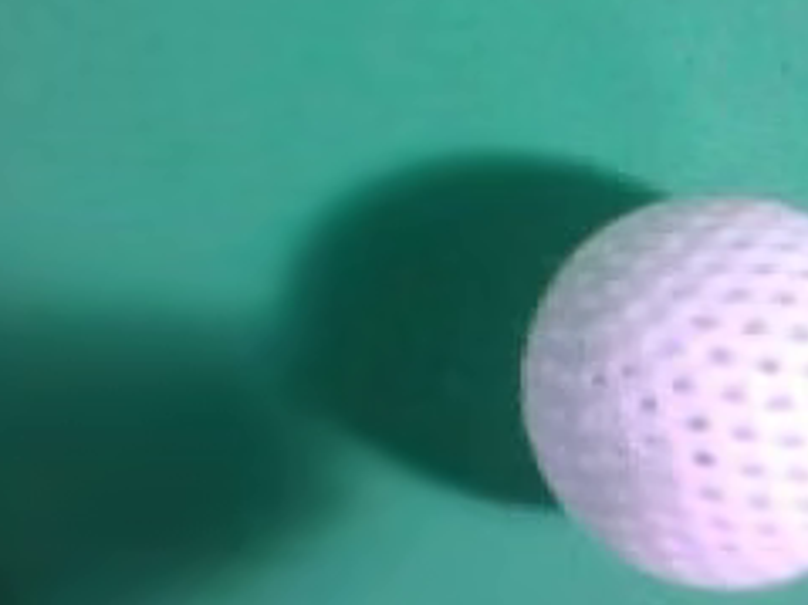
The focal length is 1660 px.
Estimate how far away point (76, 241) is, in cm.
20.5
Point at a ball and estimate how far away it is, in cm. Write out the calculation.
Position in the image: (721, 363)
Edge pixels: (723, 201), (723, 589)
Apparent span = 589 − 201 = 388 px
Real span ≈ 3.7 cm
Depth = focal length × real span ÷ apparent span = 1660 × 3.7 ÷ 388 = 15.8 cm
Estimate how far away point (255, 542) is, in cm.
20.3
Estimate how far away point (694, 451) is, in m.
0.147
